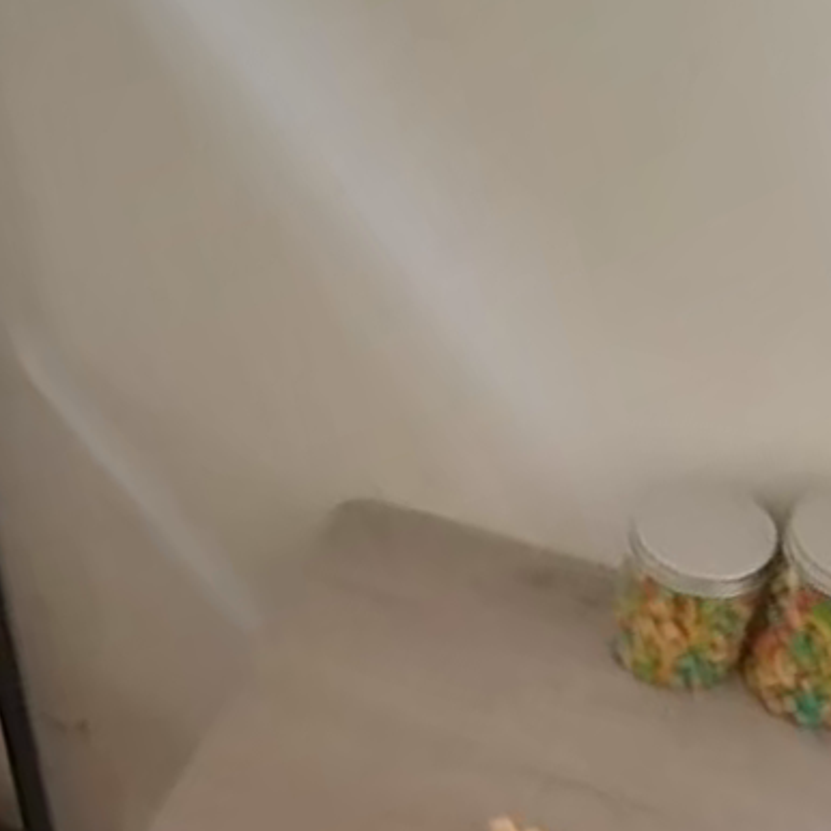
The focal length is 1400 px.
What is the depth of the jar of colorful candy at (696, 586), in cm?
90.2
